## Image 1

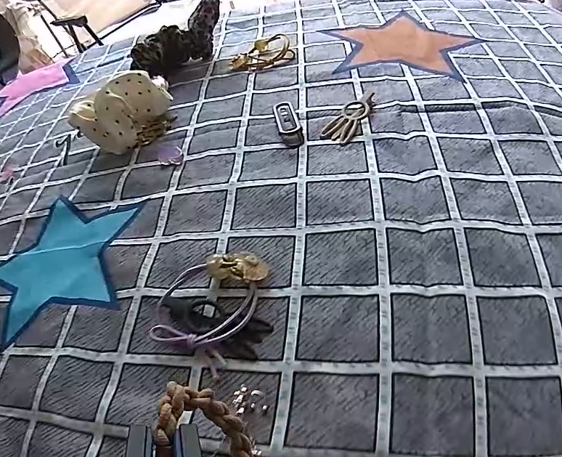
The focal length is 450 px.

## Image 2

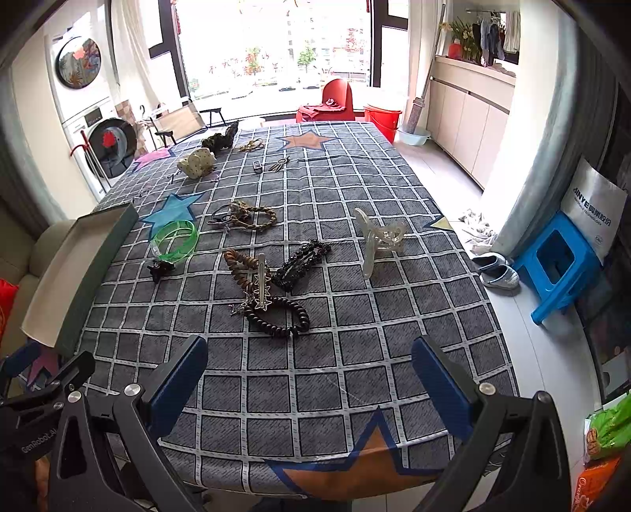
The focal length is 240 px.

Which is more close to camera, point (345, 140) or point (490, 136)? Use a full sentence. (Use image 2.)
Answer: In the depth comparison of point (345, 140) and point (490, 136), the closer one is point (345, 140).
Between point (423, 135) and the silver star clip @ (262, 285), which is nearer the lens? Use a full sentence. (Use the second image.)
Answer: Between the silver star clip @ (262, 285) and point (423, 135), the one closer to the camera is the silver star clip @ (262, 285).
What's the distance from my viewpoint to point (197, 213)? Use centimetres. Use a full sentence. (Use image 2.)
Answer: The estimated depth of point (197, 213) from the camera is 35.2 centimetres.
